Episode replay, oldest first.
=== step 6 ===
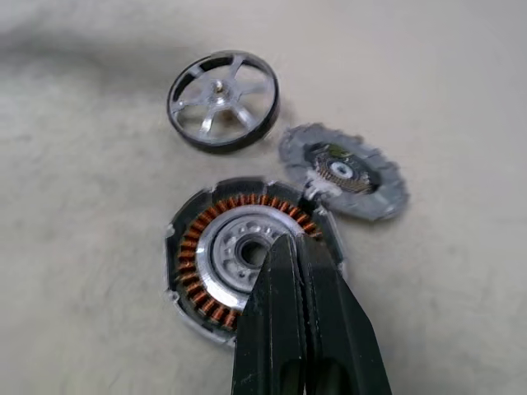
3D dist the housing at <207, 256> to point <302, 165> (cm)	7.4
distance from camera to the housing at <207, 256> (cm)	14.0
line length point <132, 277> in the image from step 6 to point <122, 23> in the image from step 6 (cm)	23.3
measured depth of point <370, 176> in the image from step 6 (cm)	18.9
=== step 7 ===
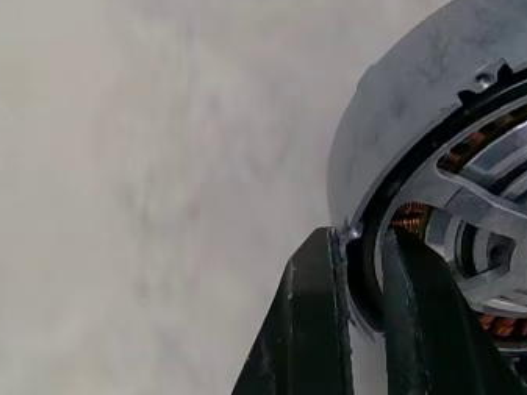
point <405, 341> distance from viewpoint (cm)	7.8
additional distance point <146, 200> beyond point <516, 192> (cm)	8.2
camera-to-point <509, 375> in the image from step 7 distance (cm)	7.2
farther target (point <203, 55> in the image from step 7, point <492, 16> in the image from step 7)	point <203, 55> in the image from step 7
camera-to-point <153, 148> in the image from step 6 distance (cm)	19.3
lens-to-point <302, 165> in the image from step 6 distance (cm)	17.8
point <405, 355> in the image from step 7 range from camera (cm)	7.6
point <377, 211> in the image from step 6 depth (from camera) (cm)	16.8
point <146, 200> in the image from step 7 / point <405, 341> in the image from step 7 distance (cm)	10.8
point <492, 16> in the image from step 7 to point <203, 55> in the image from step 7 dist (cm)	10.7
